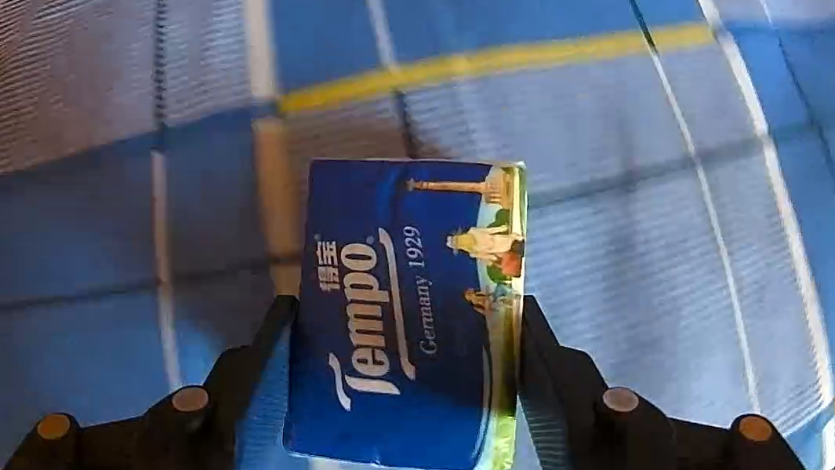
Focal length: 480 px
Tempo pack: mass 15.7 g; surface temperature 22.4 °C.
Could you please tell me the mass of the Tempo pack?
15.7 g
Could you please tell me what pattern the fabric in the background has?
A checked pattern with stripes
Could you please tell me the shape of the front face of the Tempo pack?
The front face of the Tempo pack is rectangular.
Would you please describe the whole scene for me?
A blue Tempo pack with a colourful illustration along one edge is positioned between two dark gripper fingers. Behind it is a blue and pale checked fabric with white, dark and yellow stripes.
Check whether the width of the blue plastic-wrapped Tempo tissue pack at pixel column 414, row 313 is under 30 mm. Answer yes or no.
No
